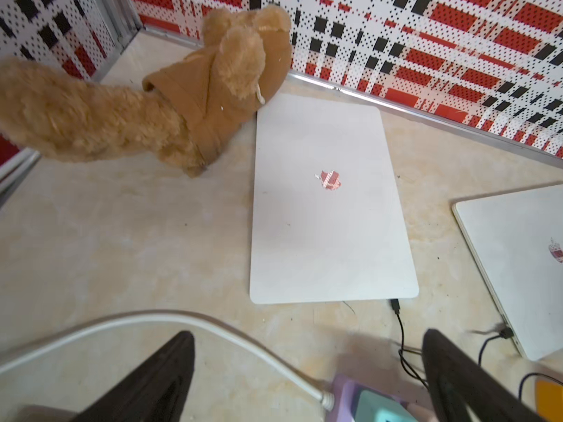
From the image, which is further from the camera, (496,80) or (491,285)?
(496,80)

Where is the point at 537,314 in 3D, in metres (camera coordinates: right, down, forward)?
(0.348, 0.131, 0.286)

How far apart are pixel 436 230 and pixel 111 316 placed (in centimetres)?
41.5

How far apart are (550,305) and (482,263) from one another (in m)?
0.106

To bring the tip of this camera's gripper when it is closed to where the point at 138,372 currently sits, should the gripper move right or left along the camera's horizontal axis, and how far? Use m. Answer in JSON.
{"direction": "left", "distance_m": 0.052}

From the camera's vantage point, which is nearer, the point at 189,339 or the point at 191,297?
the point at 189,339

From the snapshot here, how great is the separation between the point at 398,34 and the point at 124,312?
512 mm

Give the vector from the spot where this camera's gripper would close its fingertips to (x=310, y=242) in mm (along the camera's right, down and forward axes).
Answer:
(27, -14, 195)

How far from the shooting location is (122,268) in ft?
0.897

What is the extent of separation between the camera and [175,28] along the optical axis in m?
0.441

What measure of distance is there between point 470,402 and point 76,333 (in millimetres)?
310

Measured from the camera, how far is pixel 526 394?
260 mm

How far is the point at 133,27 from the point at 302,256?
0.473 metres

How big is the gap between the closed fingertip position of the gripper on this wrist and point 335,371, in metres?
0.200

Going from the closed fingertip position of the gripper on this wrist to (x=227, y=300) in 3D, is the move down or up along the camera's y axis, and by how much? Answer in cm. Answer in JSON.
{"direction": "down", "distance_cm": 4.3}

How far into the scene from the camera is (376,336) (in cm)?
27.0

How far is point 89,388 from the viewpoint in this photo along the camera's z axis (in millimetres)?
232

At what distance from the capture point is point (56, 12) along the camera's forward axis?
347mm

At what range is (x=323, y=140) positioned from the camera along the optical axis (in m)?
0.354

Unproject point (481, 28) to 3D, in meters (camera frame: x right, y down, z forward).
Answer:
(0.305, -0.261, 0.328)

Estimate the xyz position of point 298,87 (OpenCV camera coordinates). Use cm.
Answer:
(3.2, -20.6, 41.8)

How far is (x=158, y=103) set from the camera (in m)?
0.234

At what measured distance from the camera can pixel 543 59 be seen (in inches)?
13.40

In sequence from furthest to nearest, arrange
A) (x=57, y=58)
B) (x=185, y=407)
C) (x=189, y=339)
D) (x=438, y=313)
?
(x=57, y=58) → (x=438, y=313) → (x=185, y=407) → (x=189, y=339)

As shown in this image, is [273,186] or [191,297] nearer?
[191,297]

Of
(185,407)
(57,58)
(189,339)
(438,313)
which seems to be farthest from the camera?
(57,58)

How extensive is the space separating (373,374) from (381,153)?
282 millimetres
